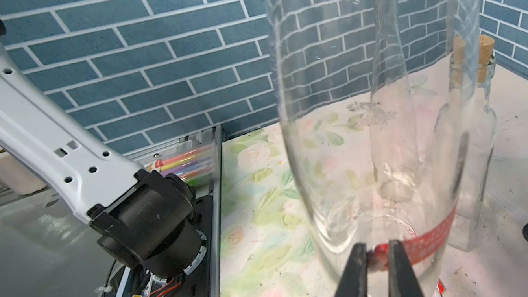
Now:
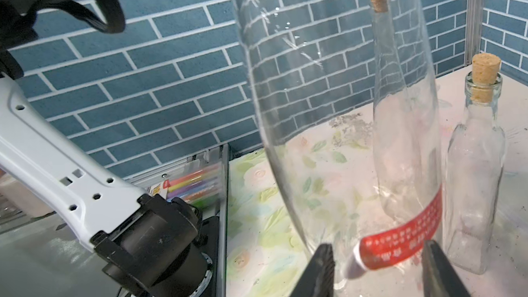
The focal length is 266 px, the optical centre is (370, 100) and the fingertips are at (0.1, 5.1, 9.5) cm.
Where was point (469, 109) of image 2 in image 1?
[460, 90]
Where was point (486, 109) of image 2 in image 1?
[479, 90]
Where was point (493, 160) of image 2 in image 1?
[484, 141]
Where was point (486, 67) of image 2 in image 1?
[481, 47]
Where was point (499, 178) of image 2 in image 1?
[488, 159]
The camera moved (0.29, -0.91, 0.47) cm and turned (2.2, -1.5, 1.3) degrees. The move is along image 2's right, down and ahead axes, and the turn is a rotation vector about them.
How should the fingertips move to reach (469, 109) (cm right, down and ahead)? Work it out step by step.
Same point in image 1: (460, 90)
Lens distortion: small, but non-square pixels can throw off triangulation
Estimated depth ≈ 24.8 cm
Right of the camera = (x - centre x) · depth / focal length = (469 - 370) · 24.8 / 266 = 9.2 cm
Down from the camera = (y - centre y) · depth / focal length = (109 - 100) · 24.8 / 266 = 0.8 cm
Offset = (right, down, depth) - fingertips = (9.2, 0.8, 24.8) - (0.1, 5.1, 9.5) = (9.1, -4.3, 15.3) cm
Is that point where the fingertips would close? no
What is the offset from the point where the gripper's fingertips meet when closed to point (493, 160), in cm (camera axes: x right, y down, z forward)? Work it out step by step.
Same point in image 1: (484, 141)
Lens distortion: small, but non-square pixels can throw off triangulation
Estimated depth ≈ 25.6 cm
Right of the camera ≈ 11.8 cm
Down from the camera ≈ 5.3 cm
Offset = (right, down, depth) - fingertips = (11.8, 5.3, 25.6) - (0.1, 5.1, 9.5) = (11.7, 0.2, 16.1) cm
Is that point where the fingertips would close? no
